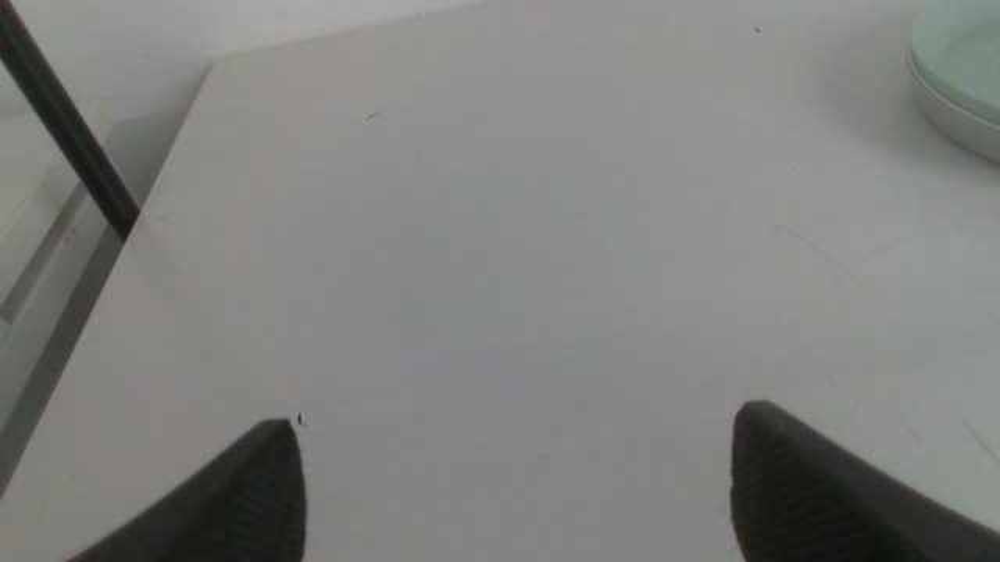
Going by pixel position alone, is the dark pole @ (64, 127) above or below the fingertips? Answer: above
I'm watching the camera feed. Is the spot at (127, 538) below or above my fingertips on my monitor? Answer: below
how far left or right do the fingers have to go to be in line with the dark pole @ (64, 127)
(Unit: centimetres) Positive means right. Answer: -23.5
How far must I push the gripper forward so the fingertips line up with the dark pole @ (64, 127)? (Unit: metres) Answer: 0.286
